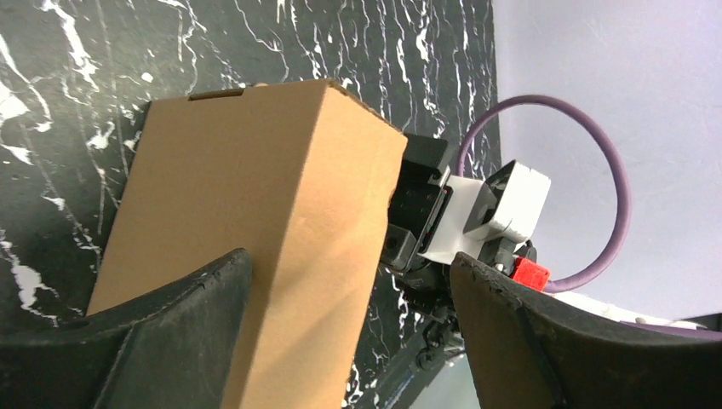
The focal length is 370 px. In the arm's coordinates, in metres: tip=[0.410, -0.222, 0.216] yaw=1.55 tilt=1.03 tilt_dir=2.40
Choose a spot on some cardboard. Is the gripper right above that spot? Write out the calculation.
Cardboard: at (264, 172)
Spot straight below the gripper: (159, 200)
Error right in the image ≈ -0.015 m (as if seen from straight overhead; perspective puts the point's pixel right of the landing spot)
Error up in the image ≈ 0.031 m
Image right, in the arm's axes = (cos(yaw), sin(yaw)) = (cos(1.55), sin(1.55)) = (0.021, 1.000)
Image up, in the arm's axes = (-sin(yaw), cos(yaw)) = (-1.000, 0.021)
Move = error right × image right + error up × image up = -0.015 × (0.021, 1.000) + 0.031 × (-1.000, 0.021) = (-0.031, -0.014) m
Goal = tip + move = (0.410, -0.222) + (-0.031, -0.014) = (0.379, -0.236) m
Length of the move = √((-0.031)² + (-0.014)²) = 0.034 m
Lined up (within 0.02 m)? 0.034 ≥ 0.02, so no
